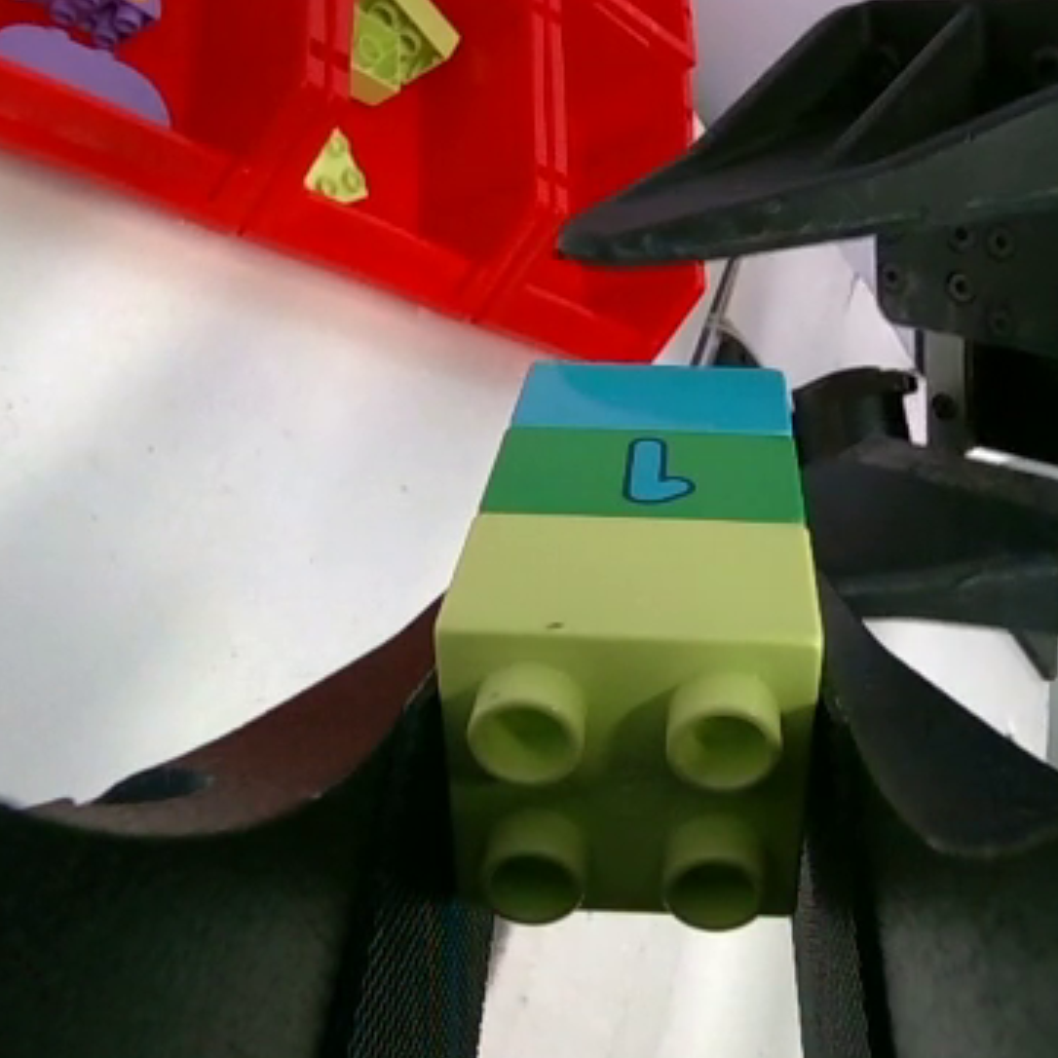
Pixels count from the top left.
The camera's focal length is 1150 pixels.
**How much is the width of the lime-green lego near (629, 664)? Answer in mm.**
Close to 31 millimetres.

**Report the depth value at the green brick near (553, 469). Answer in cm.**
The green brick near (553, 469) sits about 11.2 centimetres away.

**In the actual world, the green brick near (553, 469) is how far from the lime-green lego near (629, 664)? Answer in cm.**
I get 2.8 centimetres.

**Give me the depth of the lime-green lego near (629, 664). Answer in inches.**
It's about 3.5 inches away.

